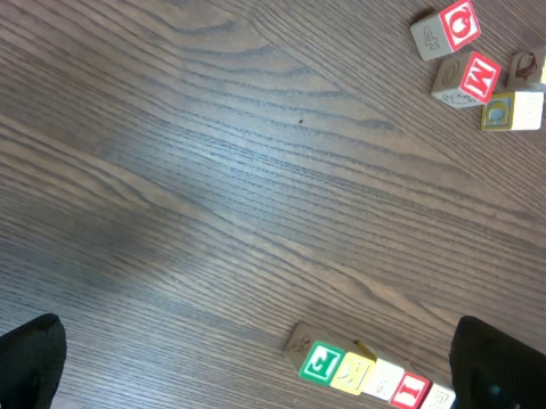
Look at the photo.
[request] If I tell the robot to shift its gripper rightward in the camera frame, will that help it reach the yellow block near (355, 371)?
[reply] yes
[request] If the wrist rolled 180 degrees so the camera is upside down, would the whitish block near (514, 108) show up to the left or right of the green block near (324, 359)?
[reply] left
[request] If the green block near (324, 359) and the pale block near (465, 81) swapped places, which way would the green block near (324, 359) have to move across the image, right or left?
[reply] right
[request] If you rotated this photo by 180 degrees, would the pale block near (465, 81) be the lower of the two, compared with the yellow block near (355, 371)?
[reply] yes
